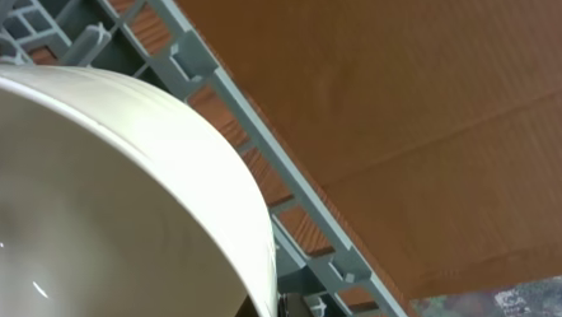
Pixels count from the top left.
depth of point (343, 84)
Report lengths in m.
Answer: roughly 0.434 m
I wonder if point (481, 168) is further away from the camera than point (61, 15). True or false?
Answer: true
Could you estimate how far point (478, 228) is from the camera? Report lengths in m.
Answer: roughly 0.472 m
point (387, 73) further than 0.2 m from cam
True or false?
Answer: true
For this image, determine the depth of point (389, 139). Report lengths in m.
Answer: roughly 0.450 m
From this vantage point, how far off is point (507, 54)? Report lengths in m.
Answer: roughly 0.368 m
